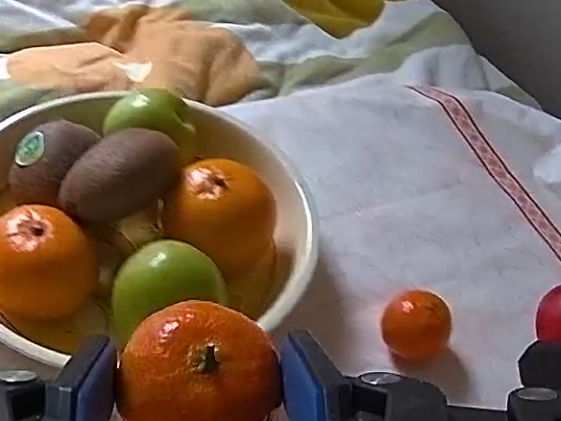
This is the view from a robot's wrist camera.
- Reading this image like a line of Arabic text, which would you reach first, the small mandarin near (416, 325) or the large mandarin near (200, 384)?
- The small mandarin
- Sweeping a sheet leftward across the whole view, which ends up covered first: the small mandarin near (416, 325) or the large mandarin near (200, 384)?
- The small mandarin
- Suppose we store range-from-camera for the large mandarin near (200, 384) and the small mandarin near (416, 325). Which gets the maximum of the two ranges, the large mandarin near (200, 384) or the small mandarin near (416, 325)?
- The small mandarin
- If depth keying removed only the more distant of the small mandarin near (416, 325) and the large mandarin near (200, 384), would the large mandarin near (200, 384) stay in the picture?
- Yes
